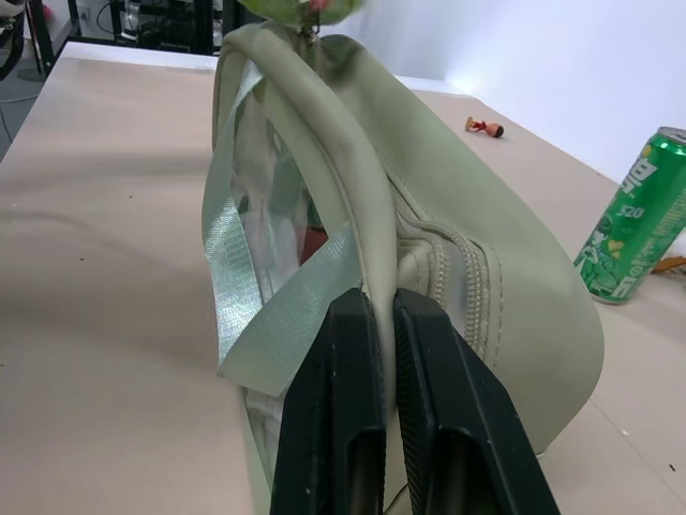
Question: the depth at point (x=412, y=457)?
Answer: 72 millimetres

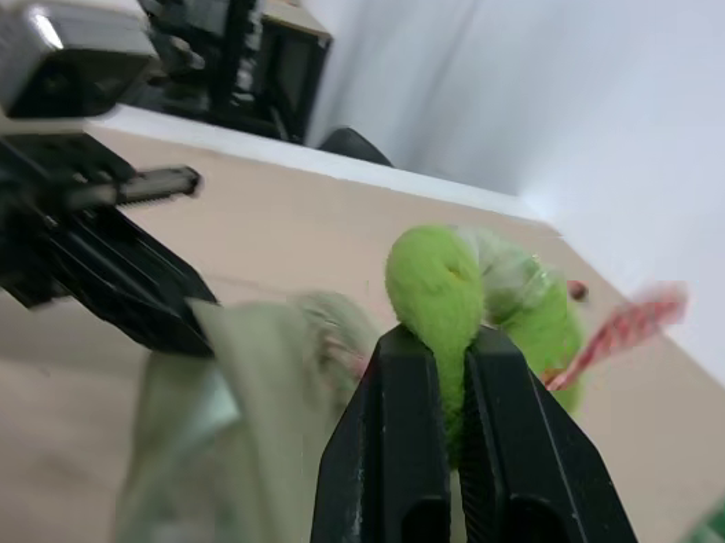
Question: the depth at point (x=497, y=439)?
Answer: 65 millimetres

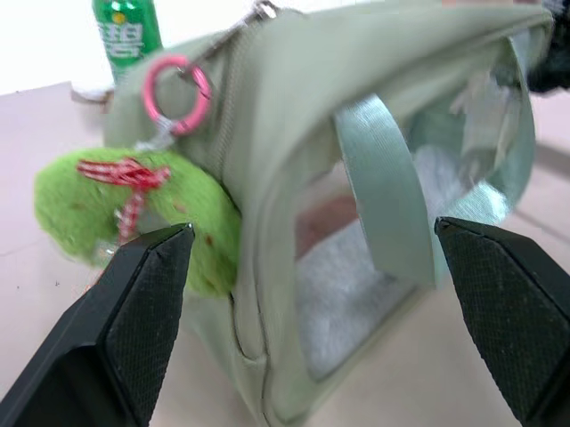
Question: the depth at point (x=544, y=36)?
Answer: 190 millimetres

